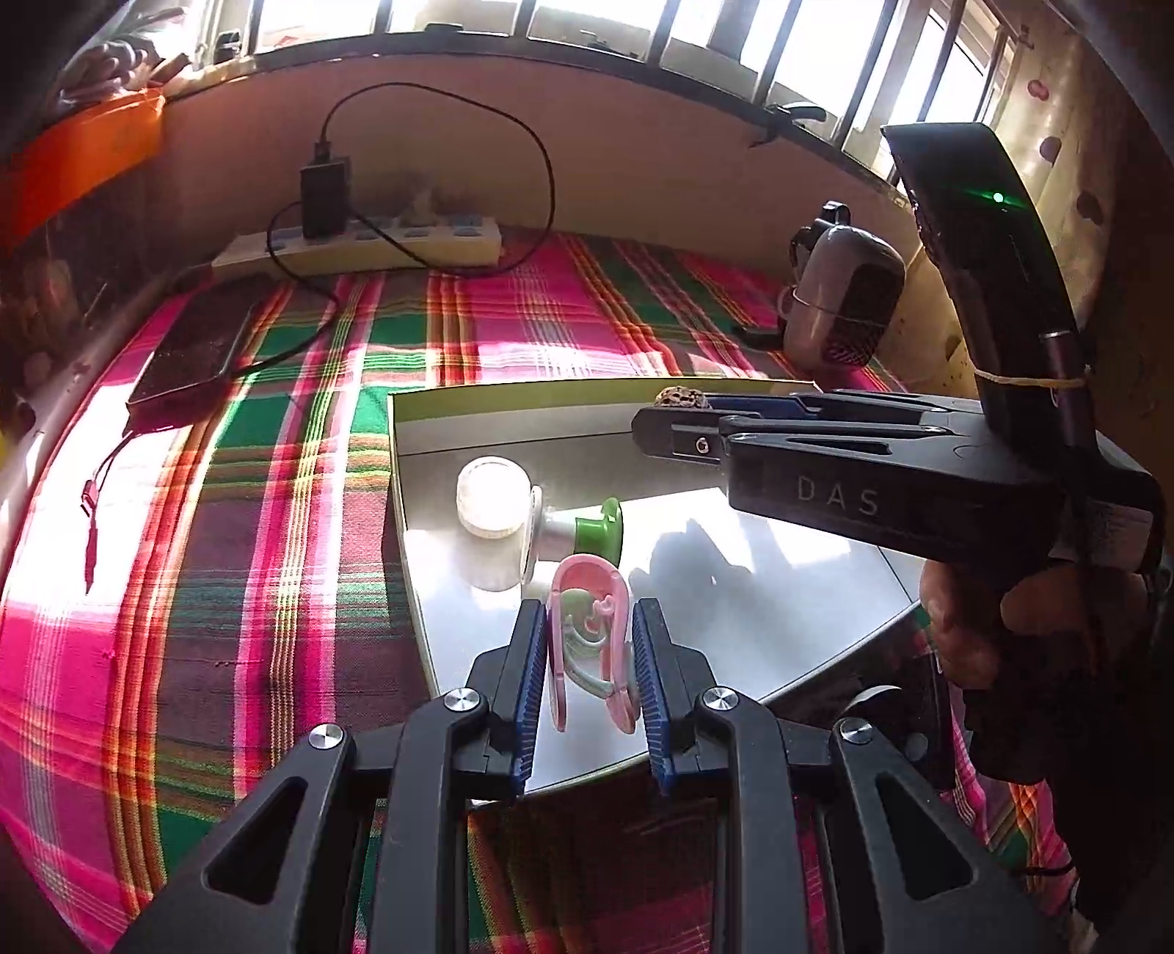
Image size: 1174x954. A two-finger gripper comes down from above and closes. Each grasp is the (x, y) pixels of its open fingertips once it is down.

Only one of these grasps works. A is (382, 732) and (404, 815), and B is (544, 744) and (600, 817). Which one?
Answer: B

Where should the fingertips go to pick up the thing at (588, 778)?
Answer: [[558, 744], [588, 821]]

